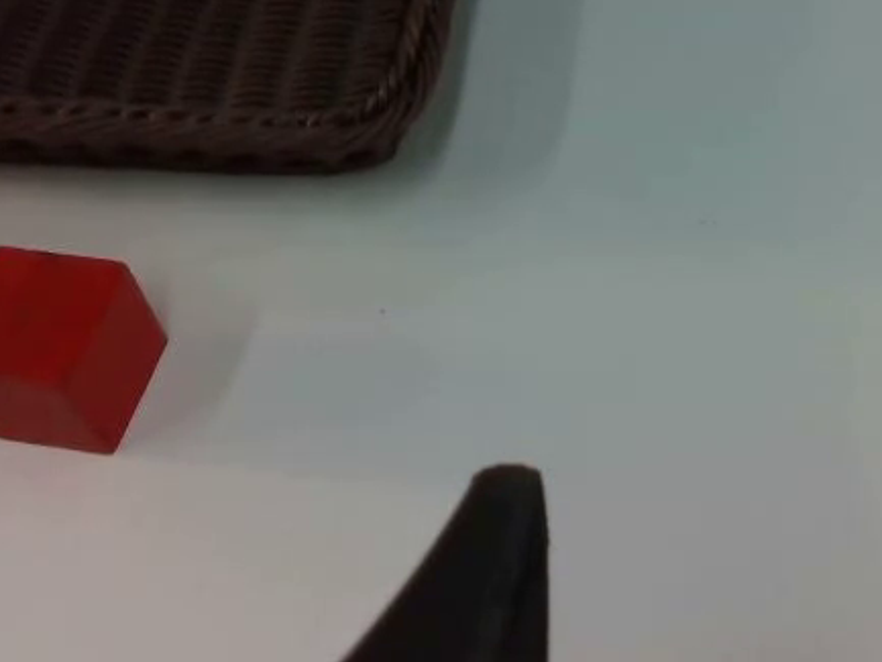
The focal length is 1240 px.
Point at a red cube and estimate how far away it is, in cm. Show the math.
Pixel: (53, 347)
Edges: (42, 445), (69, 255)
Size in the image = sqrt((69 - 42)^2 + (445 - 255)^2) = 192 px
Physical size ≈ 6.6 cm
Depth = focal length * physical size / size in the image = 1240 * 6.6 / 192 = 42.6 cm
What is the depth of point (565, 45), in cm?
55.6
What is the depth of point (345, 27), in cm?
54.8
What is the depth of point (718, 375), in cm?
44.5
